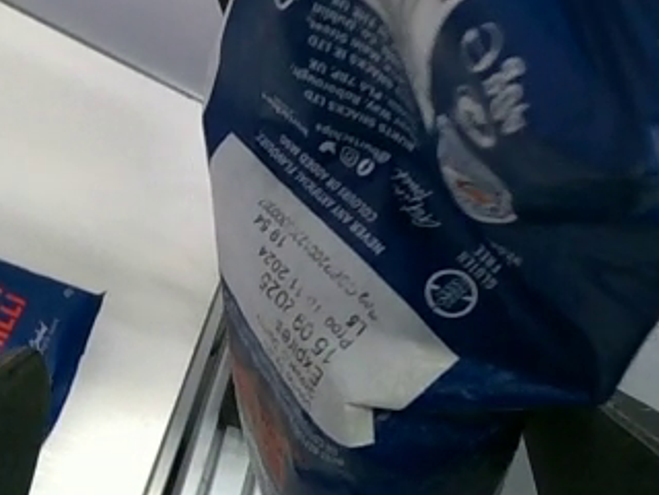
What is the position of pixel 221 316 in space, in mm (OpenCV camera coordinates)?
(-85, 54, 628)

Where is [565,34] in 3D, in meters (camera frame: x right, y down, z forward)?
(0.025, -0.022, 0.086)

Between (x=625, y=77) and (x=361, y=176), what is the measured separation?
0.039 meters

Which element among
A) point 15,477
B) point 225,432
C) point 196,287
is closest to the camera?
point 15,477

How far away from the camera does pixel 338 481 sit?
130 millimetres

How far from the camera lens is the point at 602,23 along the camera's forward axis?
8.3 centimetres

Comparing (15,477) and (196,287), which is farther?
(196,287)

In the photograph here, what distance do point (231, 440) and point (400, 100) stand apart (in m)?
0.491

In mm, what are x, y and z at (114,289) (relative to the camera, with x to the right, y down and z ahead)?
(-161, 32, 595)

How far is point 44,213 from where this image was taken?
23.93 inches

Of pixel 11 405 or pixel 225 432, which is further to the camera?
pixel 225 432

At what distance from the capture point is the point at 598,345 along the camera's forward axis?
0.099m

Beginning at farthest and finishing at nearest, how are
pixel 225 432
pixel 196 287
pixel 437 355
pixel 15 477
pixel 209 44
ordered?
pixel 209 44 → pixel 196 287 → pixel 225 432 → pixel 15 477 → pixel 437 355

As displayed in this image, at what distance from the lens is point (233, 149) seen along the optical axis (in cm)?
13.2

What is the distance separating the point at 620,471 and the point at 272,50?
0.247ft

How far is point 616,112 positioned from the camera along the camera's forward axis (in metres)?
0.083

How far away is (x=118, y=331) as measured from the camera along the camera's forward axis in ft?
1.880

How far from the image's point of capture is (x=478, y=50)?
90mm

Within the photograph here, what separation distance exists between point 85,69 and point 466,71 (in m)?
0.706

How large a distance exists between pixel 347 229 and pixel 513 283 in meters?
0.026

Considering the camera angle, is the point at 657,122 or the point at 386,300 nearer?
the point at 657,122

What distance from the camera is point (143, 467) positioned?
0.517 metres
